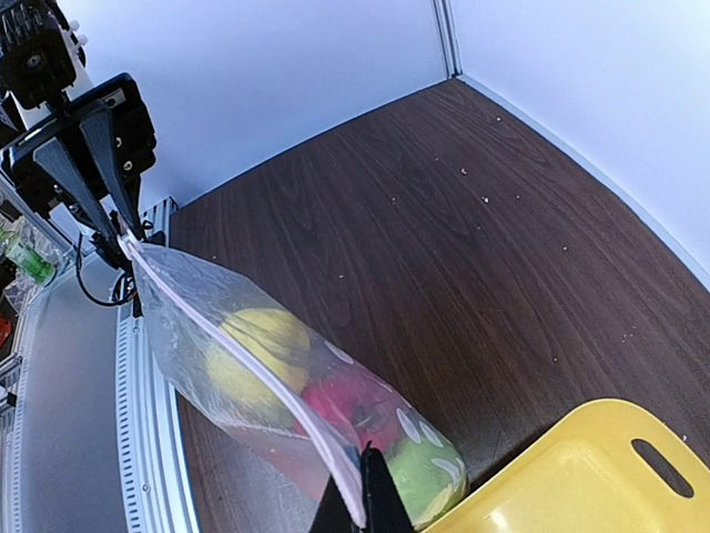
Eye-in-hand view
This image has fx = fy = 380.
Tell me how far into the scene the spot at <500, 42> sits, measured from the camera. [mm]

583 mm

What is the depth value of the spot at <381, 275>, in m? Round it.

0.50 m

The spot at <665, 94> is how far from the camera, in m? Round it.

0.32 m

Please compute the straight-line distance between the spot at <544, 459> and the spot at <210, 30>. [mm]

805 mm

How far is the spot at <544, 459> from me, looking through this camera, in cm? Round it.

30 cm

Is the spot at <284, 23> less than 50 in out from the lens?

yes

